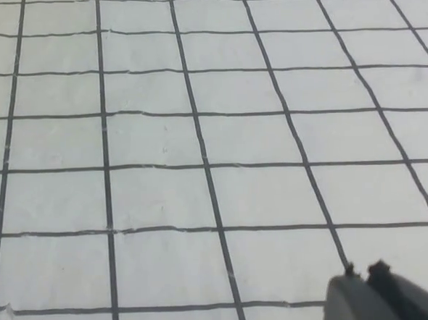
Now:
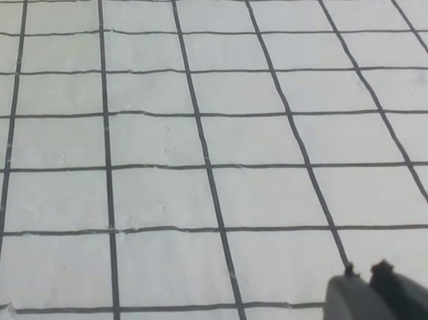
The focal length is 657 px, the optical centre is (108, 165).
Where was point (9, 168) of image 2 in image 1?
[7, 169]
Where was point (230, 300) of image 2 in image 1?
[229, 299]
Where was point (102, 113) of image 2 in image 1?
[100, 113]
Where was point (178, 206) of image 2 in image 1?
[176, 206]
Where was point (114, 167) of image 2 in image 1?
[112, 167]
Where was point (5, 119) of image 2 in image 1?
[3, 120]
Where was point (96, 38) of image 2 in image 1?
[94, 38]
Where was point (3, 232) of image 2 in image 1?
[2, 233]
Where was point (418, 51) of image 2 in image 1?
[416, 48]
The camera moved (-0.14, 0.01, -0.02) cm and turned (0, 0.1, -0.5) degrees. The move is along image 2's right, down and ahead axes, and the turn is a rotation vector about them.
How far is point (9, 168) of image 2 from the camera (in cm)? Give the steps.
Same point in image 1: (7, 169)
Lens distortion: small
Without the rotation = (7, 169) rotated by (0, -0.1, 0.5) degrees = (6, 168)
Disparity in x = 6 - 9 = -3 px, too small to triangulate
Estimated depth ≈ 30.6 cm
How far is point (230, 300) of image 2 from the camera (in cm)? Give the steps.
Same point in image 1: (229, 299)
Lens distortion: small
Without the rotation = (229, 299) rotated by (0, -0.1, 0.5) degrees = (227, 300)
Disparity in x = 227 - 230 = -3 px, too small to triangulate
Estimated depth ≈ 25.1 cm
